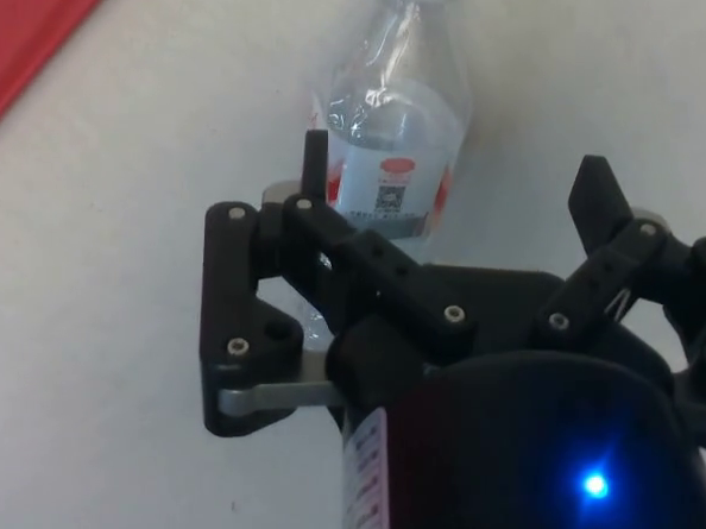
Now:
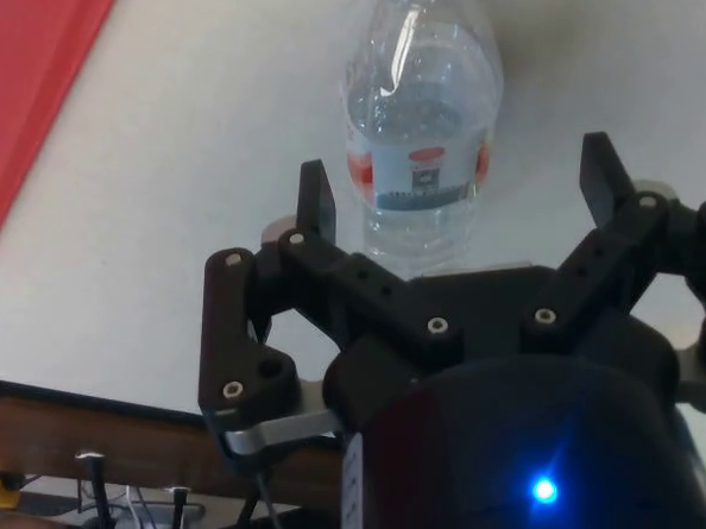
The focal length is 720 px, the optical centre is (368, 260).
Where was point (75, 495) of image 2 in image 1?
out of view
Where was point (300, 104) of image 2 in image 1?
[257, 146]
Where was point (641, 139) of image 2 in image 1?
[560, 238]
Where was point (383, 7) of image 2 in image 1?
[380, 14]
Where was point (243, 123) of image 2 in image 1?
[193, 160]
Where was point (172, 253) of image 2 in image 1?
[65, 324]
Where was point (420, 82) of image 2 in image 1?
[404, 87]
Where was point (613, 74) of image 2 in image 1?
[546, 161]
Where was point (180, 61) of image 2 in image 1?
[150, 76]
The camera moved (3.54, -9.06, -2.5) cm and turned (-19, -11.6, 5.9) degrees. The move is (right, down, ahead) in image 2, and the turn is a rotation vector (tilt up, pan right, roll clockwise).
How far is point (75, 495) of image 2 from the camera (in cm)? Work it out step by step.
Same point in image 1: out of view, so can't triangulate
Depth by eye: about 145.8 cm
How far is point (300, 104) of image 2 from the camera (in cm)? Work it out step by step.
Same point in image 1: (257, 146)
Lens distortion: small
Without the rotation = (257, 146) rotated by (19, 11.6, -5.9) degrees = (375, -114)
Disparity in y = -114 - 104 = -218 px
Pixels from centre = -114 - 260 = -374 px
Depth = (focal length * move down - pixels from centre * move ahead) / disparity = (720 * (-9.06) - (-374) * (-2.5)) / (-218) = (-6523.2 - 935) / (-218) = -7458.2 / (-218) = 34.2 cm
